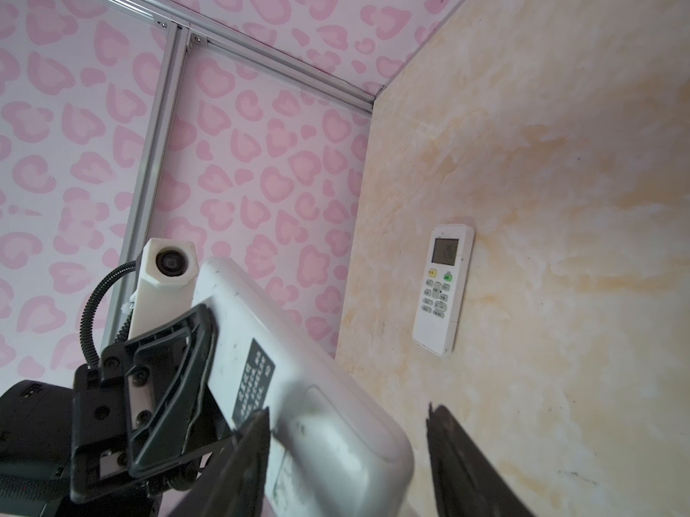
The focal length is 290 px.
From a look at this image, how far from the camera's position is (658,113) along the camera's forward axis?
183 mm

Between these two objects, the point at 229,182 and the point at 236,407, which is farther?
the point at 229,182

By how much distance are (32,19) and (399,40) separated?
2.033 ft

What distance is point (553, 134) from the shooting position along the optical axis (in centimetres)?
24.4

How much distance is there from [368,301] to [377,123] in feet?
1.114

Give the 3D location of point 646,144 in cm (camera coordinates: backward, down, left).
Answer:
(-18.5, -6.8, -19.2)

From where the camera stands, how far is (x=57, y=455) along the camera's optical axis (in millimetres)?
185

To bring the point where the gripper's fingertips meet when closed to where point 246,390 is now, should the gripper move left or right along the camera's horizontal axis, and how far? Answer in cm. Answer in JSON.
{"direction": "left", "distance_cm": 3.8}

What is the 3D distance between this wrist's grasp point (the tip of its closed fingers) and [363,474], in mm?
21

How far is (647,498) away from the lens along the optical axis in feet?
0.514

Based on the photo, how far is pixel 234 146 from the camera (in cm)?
60.0

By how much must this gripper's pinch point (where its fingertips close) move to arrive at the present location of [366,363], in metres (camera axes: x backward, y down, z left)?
(-0.371, 0.108, -0.035)

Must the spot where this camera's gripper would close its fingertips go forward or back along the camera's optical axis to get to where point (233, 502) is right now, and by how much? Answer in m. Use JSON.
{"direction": "back", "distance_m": 0.026}

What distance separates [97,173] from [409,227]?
55.3 centimetres

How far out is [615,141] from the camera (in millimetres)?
201

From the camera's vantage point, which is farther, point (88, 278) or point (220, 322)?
point (88, 278)

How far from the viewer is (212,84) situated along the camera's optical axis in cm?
58.4

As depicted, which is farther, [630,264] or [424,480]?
[424,480]

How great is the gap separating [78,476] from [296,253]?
52.0cm

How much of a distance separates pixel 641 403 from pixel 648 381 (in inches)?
0.52

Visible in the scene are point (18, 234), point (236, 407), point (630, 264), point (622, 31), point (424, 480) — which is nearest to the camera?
point (236, 407)

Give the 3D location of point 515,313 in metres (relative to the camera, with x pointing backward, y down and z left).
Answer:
(-0.247, 0.044, -0.146)

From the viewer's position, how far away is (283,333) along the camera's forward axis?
4.24 inches

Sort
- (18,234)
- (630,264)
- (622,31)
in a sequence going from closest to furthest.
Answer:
(630,264), (622,31), (18,234)

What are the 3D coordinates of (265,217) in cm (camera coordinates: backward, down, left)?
(-62.3, -8.2, 17.1)

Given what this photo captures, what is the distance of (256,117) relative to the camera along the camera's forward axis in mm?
616

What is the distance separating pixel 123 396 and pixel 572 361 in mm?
286
